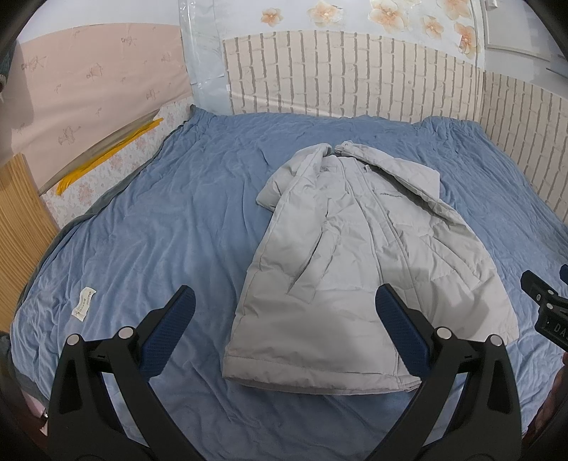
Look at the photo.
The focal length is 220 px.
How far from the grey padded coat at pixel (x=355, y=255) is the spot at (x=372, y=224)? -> 129 mm
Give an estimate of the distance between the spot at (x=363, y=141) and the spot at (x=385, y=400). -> 1069 mm
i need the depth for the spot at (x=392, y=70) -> 1065 mm
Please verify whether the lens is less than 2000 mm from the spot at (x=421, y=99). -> yes
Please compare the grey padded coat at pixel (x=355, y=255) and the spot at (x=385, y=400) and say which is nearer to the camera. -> the spot at (x=385, y=400)
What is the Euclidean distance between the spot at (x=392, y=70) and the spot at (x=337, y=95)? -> 466 mm
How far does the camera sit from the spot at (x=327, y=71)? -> 1178 mm
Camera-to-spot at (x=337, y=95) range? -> 1286 mm
